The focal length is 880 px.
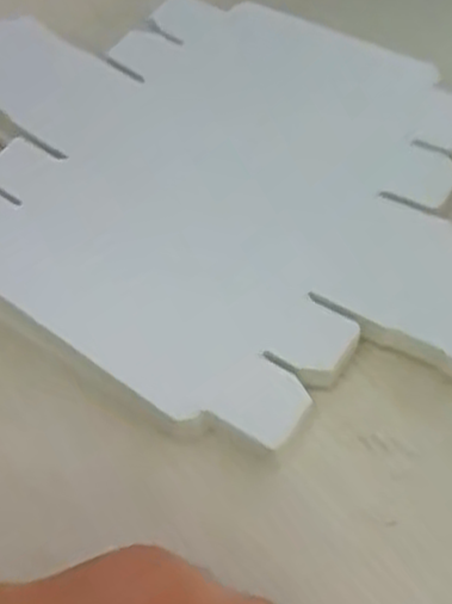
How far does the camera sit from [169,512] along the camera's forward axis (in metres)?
0.286

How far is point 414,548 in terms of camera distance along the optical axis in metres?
0.298

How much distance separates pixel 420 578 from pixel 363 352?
0.264 feet

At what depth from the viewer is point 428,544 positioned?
11.81 inches

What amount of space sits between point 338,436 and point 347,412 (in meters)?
0.010

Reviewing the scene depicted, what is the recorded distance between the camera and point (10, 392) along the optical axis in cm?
30.7

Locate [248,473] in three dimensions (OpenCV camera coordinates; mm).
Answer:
(7, 58, 300)

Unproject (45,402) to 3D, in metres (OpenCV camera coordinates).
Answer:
(-0.064, 0.036, 0.306)

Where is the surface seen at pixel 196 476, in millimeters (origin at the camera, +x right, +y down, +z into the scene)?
(-10, 59, 296)

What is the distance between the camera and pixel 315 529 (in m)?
0.294

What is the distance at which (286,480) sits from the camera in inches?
11.87

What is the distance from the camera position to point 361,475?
0.308 m

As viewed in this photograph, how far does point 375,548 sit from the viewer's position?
0.295 meters

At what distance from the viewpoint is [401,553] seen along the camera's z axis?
0.297 metres
